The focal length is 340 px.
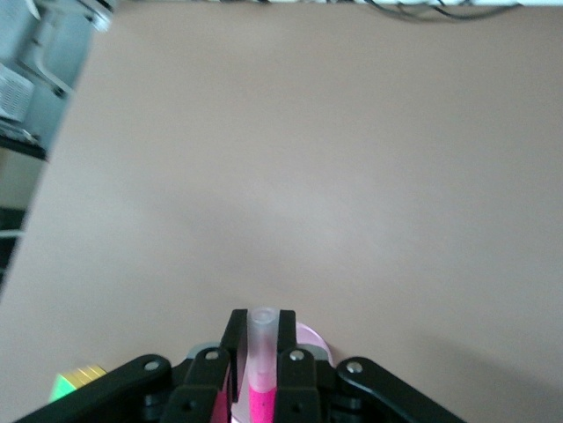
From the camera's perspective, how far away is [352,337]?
1.227 ft

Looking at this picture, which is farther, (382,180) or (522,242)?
(382,180)

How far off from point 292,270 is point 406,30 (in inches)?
12.50

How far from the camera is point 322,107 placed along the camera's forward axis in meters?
0.436

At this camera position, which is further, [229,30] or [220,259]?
[229,30]

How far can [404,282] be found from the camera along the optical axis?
359 mm

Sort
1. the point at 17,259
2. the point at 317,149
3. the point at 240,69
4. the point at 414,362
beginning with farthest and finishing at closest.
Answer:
the point at 17,259, the point at 240,69, the point at 317,149, the point at 414,362

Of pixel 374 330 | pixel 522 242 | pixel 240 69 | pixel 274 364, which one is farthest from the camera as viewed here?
pixel 240 69

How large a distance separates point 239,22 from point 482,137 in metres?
0.392

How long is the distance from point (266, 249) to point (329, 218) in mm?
93

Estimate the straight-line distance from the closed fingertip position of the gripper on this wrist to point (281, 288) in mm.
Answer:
259

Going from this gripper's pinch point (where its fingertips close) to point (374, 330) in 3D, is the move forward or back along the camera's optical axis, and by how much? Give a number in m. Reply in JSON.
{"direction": "forward", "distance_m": 0.201}

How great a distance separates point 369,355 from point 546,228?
0.210 metres

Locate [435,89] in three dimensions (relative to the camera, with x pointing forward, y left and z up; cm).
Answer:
(37.7, -16.8, 14.0)

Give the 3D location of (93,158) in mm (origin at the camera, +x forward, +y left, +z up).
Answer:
(633, 356, 106)

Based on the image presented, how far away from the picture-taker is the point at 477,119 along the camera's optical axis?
13.87 inches

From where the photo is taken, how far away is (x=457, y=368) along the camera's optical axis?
0.325 m

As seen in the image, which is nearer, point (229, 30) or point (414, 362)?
point (414, 362)

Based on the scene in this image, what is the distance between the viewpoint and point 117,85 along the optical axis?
2.093 ft

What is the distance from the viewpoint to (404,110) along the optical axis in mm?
389

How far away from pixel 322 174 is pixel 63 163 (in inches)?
21.60

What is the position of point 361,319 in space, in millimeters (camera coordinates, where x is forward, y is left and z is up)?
(373, -84, -114)

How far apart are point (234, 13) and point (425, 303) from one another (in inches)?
19.69

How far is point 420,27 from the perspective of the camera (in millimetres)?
395

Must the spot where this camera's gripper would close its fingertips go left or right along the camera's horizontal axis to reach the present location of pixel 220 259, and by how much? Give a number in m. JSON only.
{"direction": "left", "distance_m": 0.077}

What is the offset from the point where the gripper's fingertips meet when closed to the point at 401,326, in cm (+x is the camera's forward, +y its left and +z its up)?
(18.9, -13.3, -5.3)

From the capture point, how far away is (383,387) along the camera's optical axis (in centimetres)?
10.0
